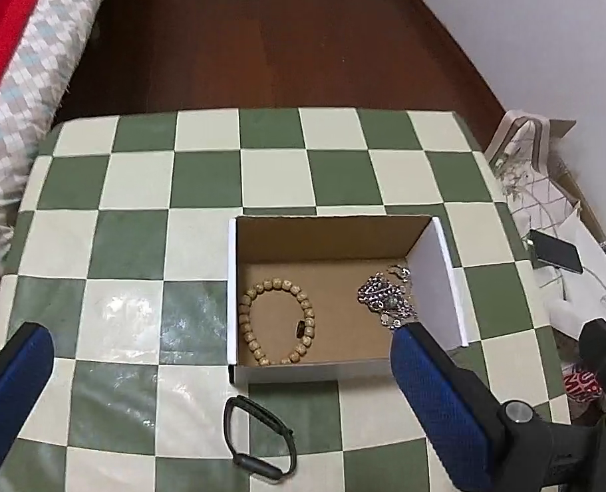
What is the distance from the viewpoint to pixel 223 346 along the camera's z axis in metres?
0.34

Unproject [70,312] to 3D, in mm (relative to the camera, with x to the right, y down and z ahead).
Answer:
(-208, 65, 326)

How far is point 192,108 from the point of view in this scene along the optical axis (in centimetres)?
108.6

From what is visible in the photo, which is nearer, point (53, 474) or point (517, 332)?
point (53, 474)

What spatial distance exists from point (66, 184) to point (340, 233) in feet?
0.98

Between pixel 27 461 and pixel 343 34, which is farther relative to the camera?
pixel 343 34

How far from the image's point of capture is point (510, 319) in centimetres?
38.9

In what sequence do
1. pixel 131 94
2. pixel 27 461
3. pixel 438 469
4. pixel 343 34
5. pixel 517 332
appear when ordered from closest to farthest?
pixel 27 461 < pixel 438 469 < pixel 517 332 < pixel 131 94 < pixel 343 34

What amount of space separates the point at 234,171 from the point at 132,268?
0.15 meters

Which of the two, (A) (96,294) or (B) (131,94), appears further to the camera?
(B) (131,94)

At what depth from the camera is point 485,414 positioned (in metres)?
0.08

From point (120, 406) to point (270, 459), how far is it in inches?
5.09

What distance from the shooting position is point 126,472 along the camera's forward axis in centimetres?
26.9

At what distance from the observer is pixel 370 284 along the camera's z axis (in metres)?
0.38

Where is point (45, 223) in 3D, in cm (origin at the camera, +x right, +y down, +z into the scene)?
(-26.6, -1.9, 36.4)

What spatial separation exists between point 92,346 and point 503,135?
2.754 feet

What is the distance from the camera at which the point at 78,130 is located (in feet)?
1.42

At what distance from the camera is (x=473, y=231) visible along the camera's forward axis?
1.436 ft

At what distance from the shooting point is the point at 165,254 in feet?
1.22

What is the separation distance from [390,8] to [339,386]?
67.98 inches

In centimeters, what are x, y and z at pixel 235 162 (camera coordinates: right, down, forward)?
(-7.4, -9.1, 43.7)

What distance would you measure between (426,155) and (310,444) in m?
0.35

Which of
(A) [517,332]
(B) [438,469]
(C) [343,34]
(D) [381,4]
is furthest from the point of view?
(D) [381,4]
